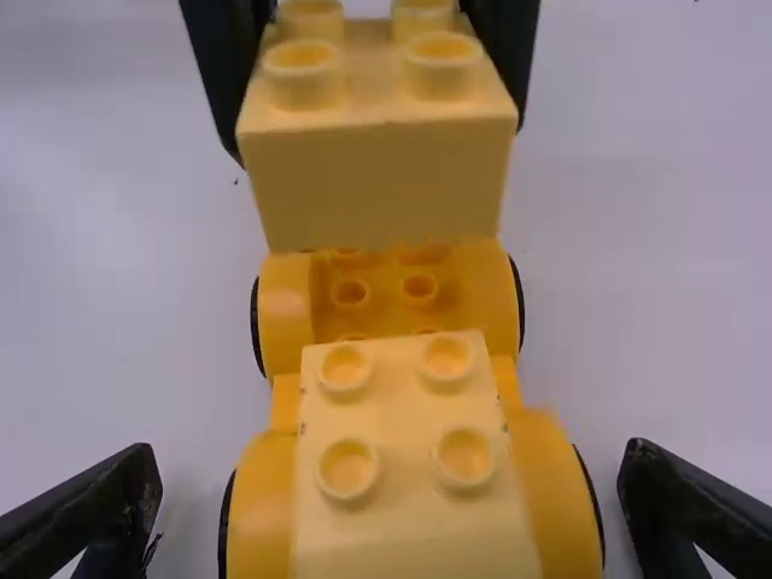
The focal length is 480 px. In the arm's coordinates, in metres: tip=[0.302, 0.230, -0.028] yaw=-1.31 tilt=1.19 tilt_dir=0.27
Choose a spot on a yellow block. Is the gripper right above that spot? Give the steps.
Yellow block: pixel (416, 508)
Where the gripper would land: (390, 468)
Gap right in the picture ≈ 0.005 m
Gap up in the picture ≈ -0.016 m
Picture right, in the arm's axes = (cos(yaw), sin(yaw)) = (cos(-1.31), sin(-1.31)) = (0.258, -0.966)
Picture up, in the arm's axes = (-sin(yaw), cos(yaw)) = (0.966, 0.258)
Move = gap right · picture right + gap up · picture up = 0.005 · (0.258, -0.966) + (-0.016) · (0.966, 0.258) = (-0.014, -0.009) m
Goal = tip + move = (0.302, 0.230) + (-0.014, -0.009) = (0.288, 0.221) m
Length of the move = √((-0.014)² + (-0.009)²) = 0.017 m
Lined up (within 0.02 m)? 0.017 < 0.02, so yes
